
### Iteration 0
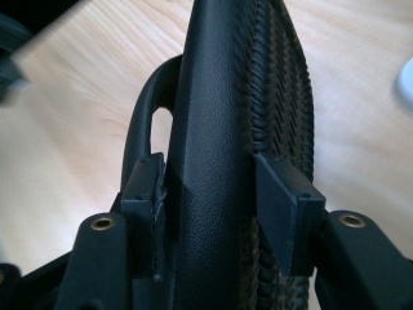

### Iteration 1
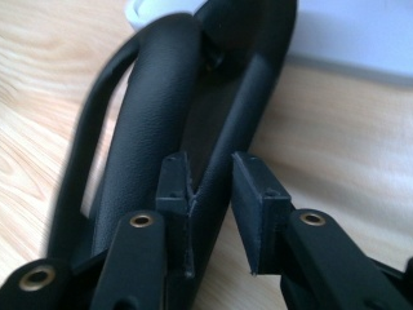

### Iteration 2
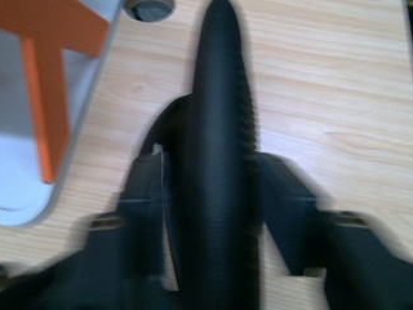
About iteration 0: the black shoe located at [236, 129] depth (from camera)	9.1 centimeters
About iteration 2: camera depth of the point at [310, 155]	22.0 centimeters

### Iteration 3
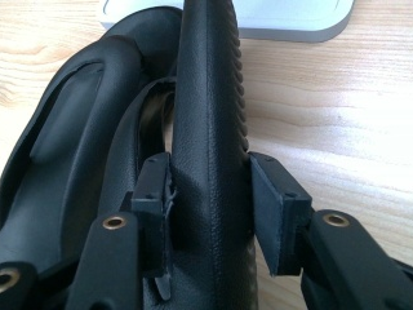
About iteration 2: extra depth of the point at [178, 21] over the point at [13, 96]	5.6 centimeters
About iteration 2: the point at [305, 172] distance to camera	21.4 centimeters
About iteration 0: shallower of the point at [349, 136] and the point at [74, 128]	The point at [349, 136]
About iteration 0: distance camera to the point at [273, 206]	8.1 centimeters
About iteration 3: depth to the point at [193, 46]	11.9 centimeters
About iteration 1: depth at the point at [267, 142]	18.0 centimeters
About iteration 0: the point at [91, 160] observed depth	22.9 centimeters
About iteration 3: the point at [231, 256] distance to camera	8.0 centimeters
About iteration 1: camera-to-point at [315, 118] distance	17.7 centimeters
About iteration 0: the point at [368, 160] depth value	18.8 centimeters
